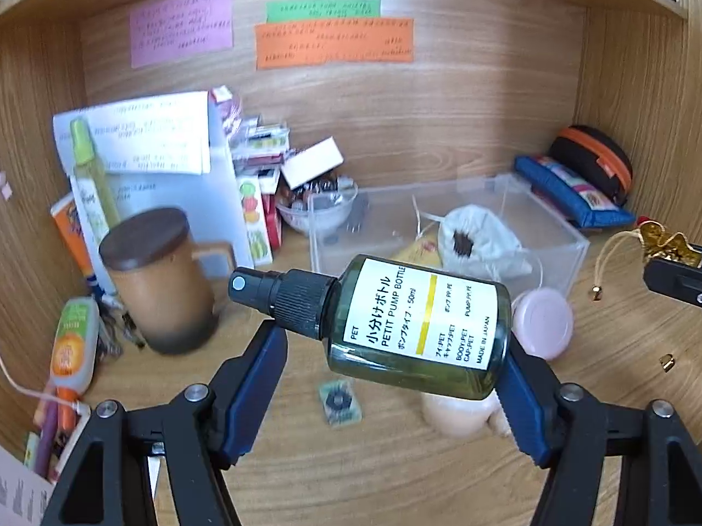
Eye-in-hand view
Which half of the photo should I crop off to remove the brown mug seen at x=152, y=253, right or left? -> Left.
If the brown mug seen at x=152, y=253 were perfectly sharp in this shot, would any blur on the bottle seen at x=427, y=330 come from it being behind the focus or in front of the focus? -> In front of the focus.
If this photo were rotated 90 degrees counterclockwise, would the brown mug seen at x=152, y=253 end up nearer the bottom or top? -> Bottom.
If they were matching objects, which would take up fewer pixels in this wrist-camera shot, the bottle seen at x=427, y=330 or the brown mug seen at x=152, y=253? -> The brown mug.
